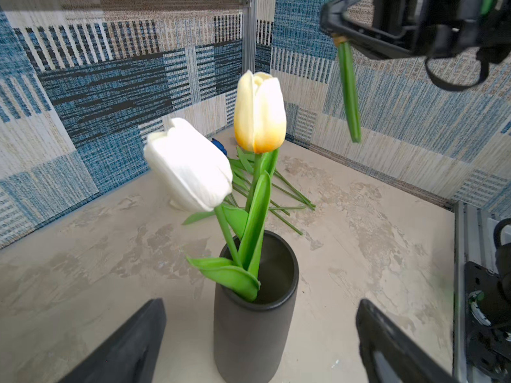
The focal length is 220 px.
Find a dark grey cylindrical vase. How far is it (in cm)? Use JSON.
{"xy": [252, 326], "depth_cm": 17.3}
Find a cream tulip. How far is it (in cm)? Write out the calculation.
Position in the image: (260, 122)
Edge pixels: (234, 110), (285, 114)
Size in the image = sqrt((285 - 234)^2 + (114 - 110)^2) = 51 px
Actual size ≈ 3.1 cm
Depth = focal length * actual size / size in the image = 220 * 3.1 / 51 = 13.4 cm
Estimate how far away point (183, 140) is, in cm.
9.9
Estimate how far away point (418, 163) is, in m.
0.612
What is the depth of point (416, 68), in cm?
51.4
